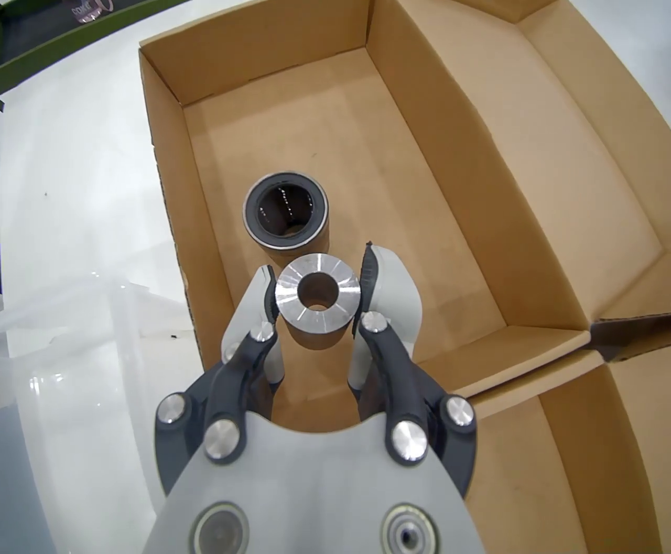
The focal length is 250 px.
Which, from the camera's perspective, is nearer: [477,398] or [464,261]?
[477,398]

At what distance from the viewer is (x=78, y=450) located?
0.187m

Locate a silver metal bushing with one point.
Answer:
(317, 300)

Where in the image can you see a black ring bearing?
(287, 214)

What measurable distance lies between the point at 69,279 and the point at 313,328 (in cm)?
26.1

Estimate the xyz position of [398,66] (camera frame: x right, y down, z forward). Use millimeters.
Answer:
(63, -174, 212)

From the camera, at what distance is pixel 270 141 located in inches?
9.15

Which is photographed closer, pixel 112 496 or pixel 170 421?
pixel 170 421

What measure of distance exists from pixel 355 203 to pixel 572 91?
10.63 inches

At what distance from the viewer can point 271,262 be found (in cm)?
20.9

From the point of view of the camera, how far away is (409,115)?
221mm

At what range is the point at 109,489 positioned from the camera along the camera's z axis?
0.590 ft

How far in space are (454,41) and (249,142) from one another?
19.0 centimetres

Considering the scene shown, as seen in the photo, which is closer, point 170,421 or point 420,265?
point 170,421

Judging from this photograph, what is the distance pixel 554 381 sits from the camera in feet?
0.395

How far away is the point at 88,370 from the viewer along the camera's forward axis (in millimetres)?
200

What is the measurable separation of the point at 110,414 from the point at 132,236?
15.3 centimetres

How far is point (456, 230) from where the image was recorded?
0.675 feet

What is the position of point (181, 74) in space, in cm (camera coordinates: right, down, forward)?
(-13.2, -17.2, 21.7)
